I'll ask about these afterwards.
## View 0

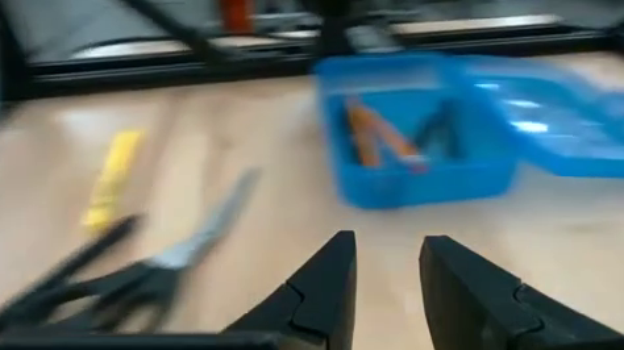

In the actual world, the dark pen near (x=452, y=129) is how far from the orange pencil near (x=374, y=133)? 77mm
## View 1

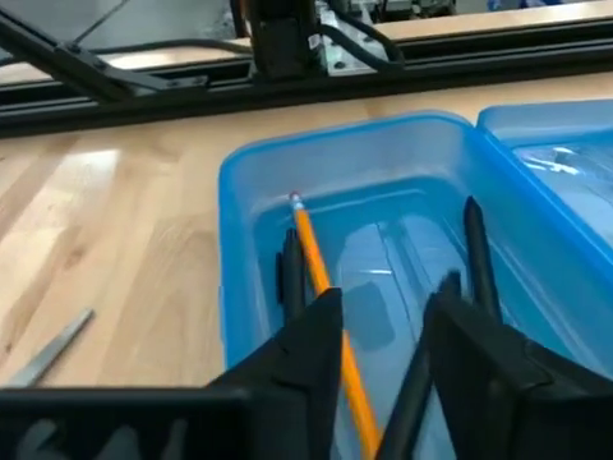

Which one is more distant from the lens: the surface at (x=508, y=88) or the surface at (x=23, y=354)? the surface at (x=508, y=88)
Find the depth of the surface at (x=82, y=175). 301mm
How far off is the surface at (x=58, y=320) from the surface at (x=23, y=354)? 19mm
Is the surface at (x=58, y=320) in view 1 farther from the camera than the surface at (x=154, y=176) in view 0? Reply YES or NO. NO
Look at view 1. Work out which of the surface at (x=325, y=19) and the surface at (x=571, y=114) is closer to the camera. the surface at (x=571, y=114)
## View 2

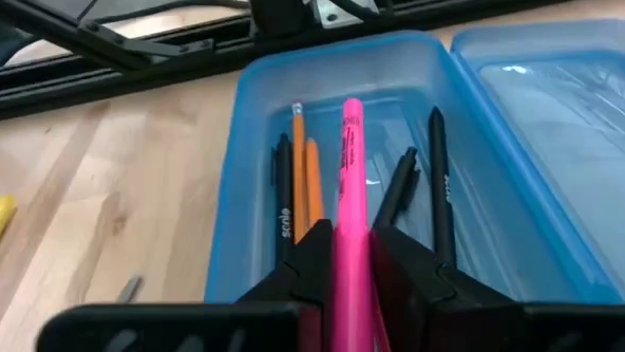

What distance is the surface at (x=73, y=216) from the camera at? 230mm
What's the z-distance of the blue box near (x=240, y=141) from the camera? 213mm
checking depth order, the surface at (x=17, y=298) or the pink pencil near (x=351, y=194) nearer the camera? the pink pencil near (x=351, y=194)
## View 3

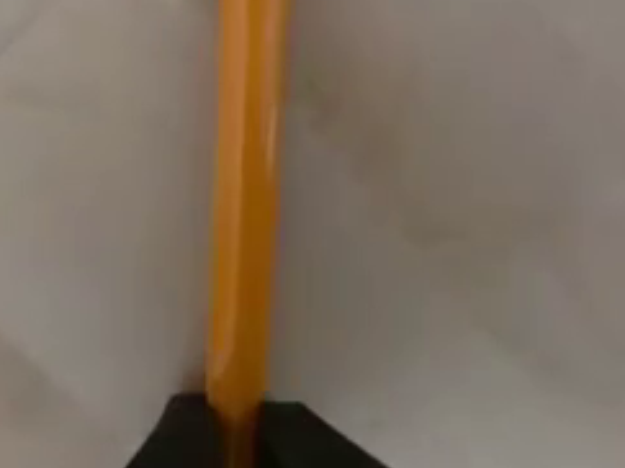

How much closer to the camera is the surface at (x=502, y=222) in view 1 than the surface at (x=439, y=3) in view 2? 89mm
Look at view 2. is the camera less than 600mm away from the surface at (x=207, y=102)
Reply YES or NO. YES
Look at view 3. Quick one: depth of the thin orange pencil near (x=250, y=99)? 94mm
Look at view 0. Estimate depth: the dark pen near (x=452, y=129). 376mm
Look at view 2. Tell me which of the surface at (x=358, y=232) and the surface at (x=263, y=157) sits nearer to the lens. the surface at (x=358, y=232)
